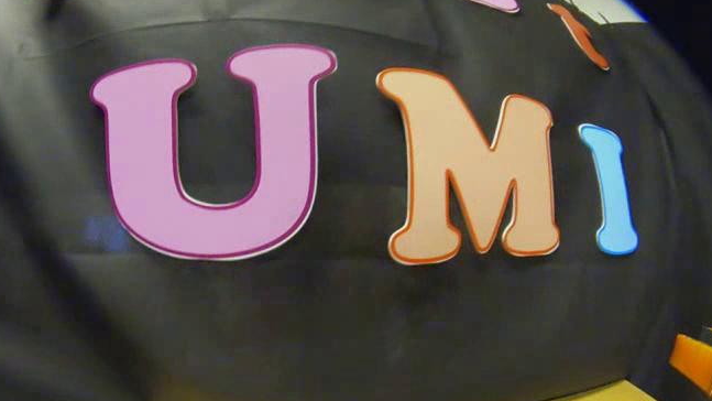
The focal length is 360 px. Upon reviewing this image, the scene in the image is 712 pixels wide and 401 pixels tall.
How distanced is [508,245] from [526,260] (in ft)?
0.161

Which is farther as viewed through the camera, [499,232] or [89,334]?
[499,232]

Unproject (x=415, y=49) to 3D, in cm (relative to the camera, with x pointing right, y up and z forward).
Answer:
(11.2, 26.8, 50.3)

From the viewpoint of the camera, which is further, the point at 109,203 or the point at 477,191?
the point at 477,191

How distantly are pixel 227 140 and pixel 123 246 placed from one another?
0.683 ft

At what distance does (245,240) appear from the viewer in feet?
1.335

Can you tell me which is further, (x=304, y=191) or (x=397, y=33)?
(x=397, y=33)

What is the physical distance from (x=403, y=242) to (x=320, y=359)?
0.210 metres

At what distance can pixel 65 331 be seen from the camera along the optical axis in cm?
34.4

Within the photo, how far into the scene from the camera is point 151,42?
415 mm

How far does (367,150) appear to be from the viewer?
459 mm

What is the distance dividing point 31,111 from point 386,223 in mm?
542

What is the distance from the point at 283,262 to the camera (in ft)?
1.382

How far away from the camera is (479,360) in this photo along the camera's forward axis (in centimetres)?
51.4

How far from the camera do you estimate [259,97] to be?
0.426 meters

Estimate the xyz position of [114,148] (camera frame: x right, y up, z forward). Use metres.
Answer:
(-0.301, 0.096, 0.382)

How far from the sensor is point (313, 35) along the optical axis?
1.501 ft

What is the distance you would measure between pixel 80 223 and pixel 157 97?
22.2cm

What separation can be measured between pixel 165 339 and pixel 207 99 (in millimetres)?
377

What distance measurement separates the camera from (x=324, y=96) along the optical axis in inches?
17.56

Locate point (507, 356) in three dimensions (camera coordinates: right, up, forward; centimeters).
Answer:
(28.3, -26.7, 51.6)
